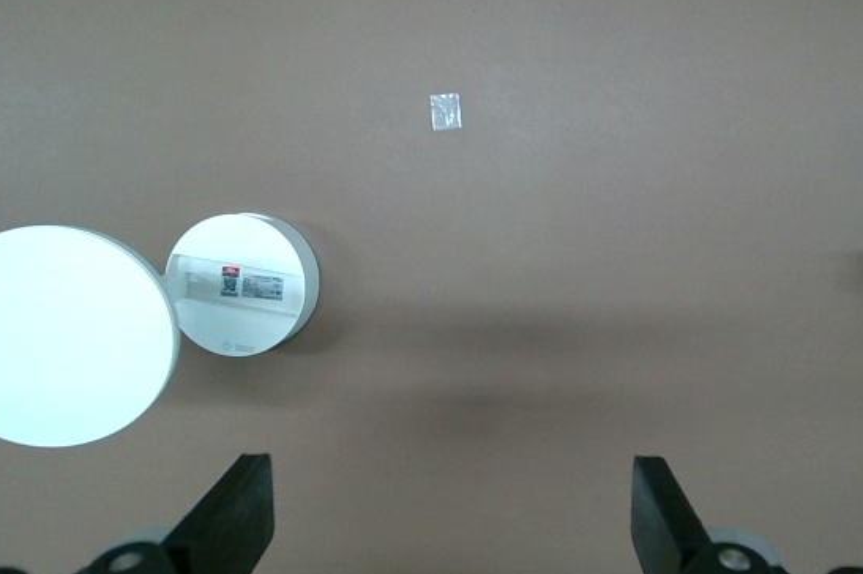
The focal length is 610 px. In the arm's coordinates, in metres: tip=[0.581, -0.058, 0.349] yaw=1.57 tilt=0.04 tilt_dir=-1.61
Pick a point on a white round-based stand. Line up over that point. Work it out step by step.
White round-based stand: pixel (242, 284)
Spot straight below the gripper: (498, 275)
Gap right in the image ≈ -0.207 m
Gap up in the image ≈ 0.001 m
Image right, in the arm's axes = (cos(yaw), sin(yaw)) = (cos(1.57), sin(1.57)) = (0.001, 1.000)
Image up, in the arm's axes = (-sin(yaw), cos(yaw)) = (-1.000, 0.001)
Move = gap right × image right + gap up × image up = -0.207 × (0.001, 1.000) + 0.001 × (-1.000, 0.001) = (-0.001, -0.207) m
New position = tip + move = (0.581, -0.058) + (-0.001, -0.207) = (0.580, -0.265) m
Length of the move = √((-0.001)² + (-0.207)²) = 0.207 m
Lined up before moving (within 0.02 m)? 0.207 ≥ 0.02, so no
